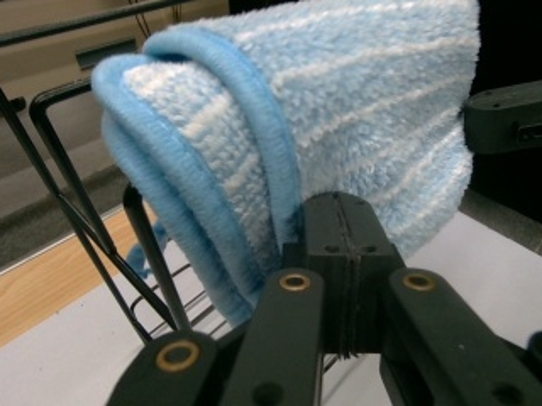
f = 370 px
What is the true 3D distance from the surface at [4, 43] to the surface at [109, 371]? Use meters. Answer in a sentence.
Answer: The distance separating the surface at [4, 43] and the surface at [109, 371] is roughly 0.259 m.
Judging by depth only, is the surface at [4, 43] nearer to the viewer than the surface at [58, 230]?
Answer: yep
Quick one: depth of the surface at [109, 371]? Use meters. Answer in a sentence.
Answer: The camera's distance to the surface at [109, 371] comes out to 0.306 m.
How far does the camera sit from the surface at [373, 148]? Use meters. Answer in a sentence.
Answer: In this image, the depth of the surface at [373, 148] is roughly 0.120 m.
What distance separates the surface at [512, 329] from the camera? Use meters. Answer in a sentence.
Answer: From the viewpoint of this photo, the surface at [512, 329] is 0.333 m away.
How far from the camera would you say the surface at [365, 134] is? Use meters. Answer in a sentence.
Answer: The surface at [365, 134] sits 0.117 m from the camera.
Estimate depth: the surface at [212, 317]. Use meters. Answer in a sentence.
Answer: The surface at [212, 317] is at a depth of 0.340 m.
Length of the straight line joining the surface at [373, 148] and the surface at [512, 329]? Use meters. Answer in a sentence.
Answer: Going straight from the surface at [373, 148] to the surface at [512, 329] covers 0.321 m.
